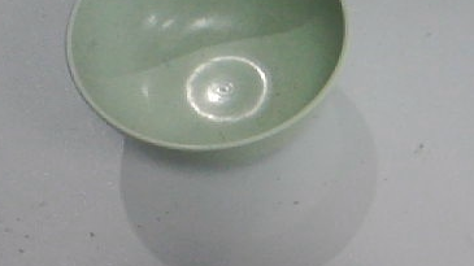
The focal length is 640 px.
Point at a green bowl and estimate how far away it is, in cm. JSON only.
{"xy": [205, 36], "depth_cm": 38.0}
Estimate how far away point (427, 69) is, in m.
0.368
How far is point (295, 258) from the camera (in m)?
0.321
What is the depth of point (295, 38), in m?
0.362
